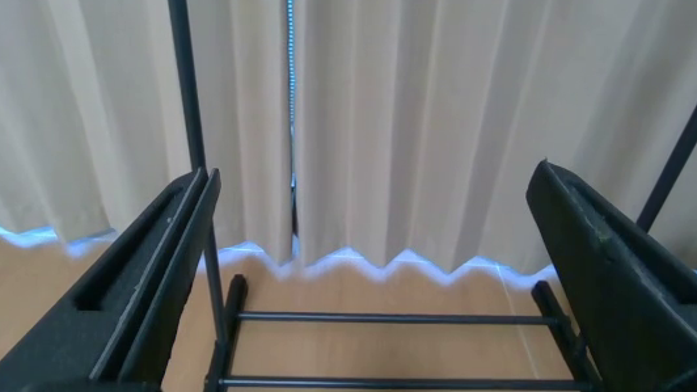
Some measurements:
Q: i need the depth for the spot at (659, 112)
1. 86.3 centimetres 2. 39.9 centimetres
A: 1. 86.3 centimetres
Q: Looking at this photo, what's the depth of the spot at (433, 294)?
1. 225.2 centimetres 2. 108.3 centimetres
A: 2. 108.3 centimetres
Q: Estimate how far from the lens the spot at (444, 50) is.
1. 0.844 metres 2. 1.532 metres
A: 1. 0.844 metres
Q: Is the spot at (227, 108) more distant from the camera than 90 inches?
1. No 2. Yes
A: 1. No
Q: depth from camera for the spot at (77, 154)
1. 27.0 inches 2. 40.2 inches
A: 2. 40.2 inches
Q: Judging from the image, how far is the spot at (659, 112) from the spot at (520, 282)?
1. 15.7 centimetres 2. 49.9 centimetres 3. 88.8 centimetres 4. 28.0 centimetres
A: 2. 49.9 centimetres
